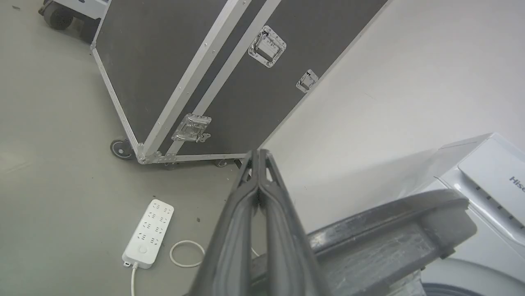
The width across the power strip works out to 9.7 centimeters.
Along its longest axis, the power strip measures 26.3 centimeters.
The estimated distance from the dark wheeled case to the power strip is 59.8 centimeters.
